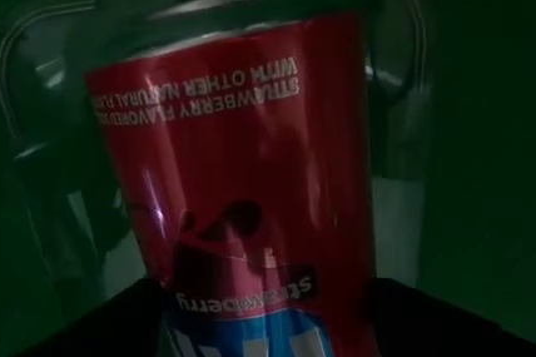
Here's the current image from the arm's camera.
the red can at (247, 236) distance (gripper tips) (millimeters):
29
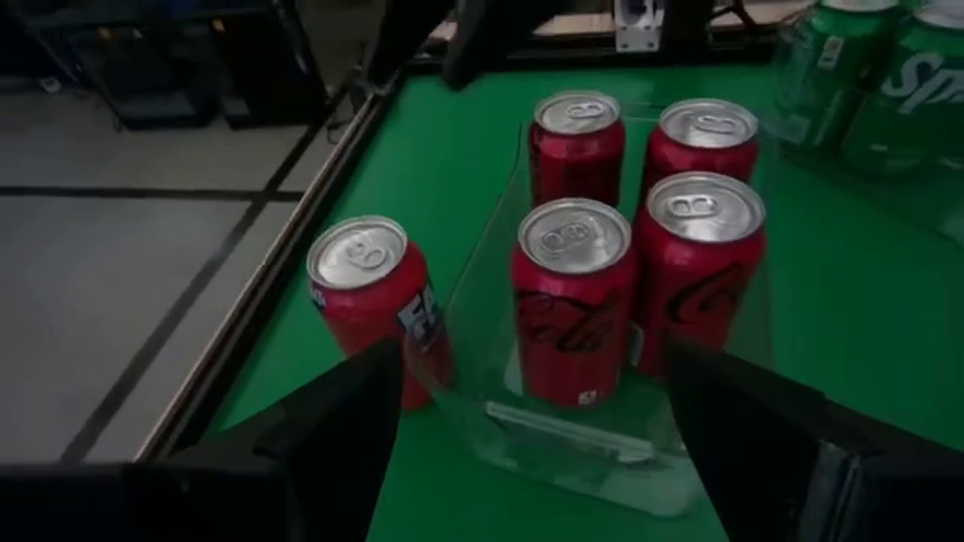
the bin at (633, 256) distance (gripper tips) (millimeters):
145
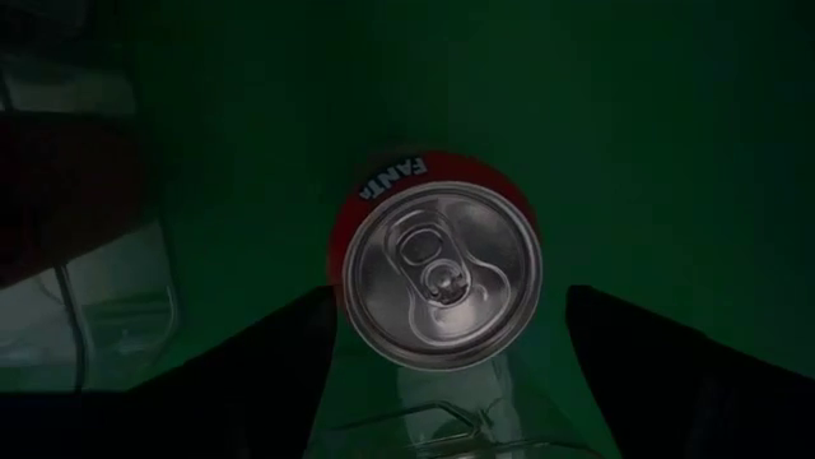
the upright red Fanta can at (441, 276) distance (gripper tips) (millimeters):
8
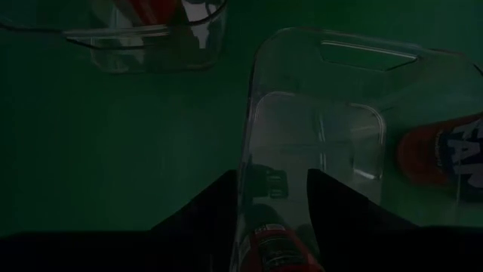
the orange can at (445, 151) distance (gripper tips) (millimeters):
192
